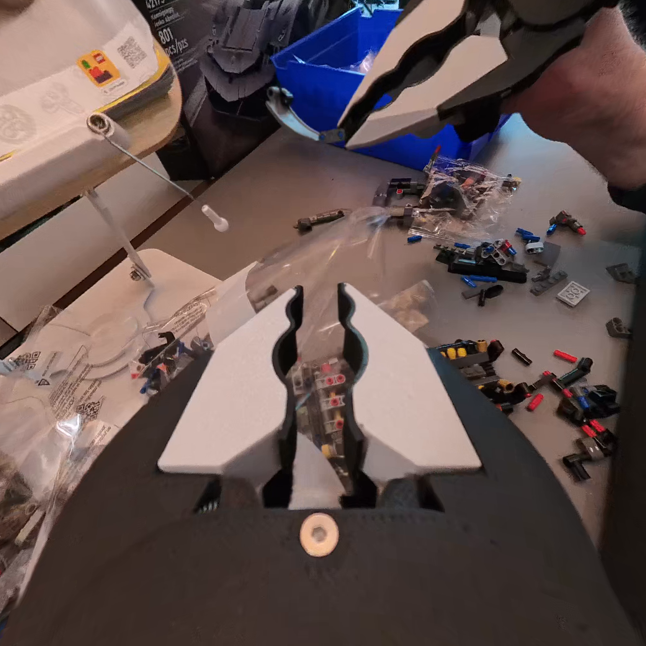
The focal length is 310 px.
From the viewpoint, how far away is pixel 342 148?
46.0 centimetres

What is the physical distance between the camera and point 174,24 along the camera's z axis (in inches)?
12.96

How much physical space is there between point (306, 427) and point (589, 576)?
0.176 m

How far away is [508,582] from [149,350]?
1.028 feet

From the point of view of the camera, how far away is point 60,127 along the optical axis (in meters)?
0.172

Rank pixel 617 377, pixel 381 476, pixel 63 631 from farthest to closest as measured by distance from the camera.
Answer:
pixel 617 377 > pixel 381 476 > pixel 63 631

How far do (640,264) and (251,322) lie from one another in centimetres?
37.5

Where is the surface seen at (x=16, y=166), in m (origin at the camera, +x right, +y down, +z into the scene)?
(-0.159, -0.081, 0.158)

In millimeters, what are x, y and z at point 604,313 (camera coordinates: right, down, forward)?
(248, -8, 273)

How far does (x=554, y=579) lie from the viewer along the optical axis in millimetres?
48

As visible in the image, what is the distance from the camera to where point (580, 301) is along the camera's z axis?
0.281 meters

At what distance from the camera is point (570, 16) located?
154 millimetres

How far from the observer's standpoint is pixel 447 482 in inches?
2.39

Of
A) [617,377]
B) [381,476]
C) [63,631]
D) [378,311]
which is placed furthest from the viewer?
[617,377]

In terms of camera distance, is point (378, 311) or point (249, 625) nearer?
point (249, 625)

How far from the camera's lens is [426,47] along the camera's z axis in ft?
0.630

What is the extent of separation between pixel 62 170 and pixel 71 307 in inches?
8.77

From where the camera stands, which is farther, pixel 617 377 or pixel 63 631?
pixel 617 377

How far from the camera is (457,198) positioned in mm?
342

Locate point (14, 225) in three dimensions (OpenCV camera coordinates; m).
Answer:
(-0.179, -0.057, 0.178)

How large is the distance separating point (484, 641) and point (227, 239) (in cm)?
39.4

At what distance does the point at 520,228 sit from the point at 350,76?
10.31 inches

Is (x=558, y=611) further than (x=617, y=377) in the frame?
No
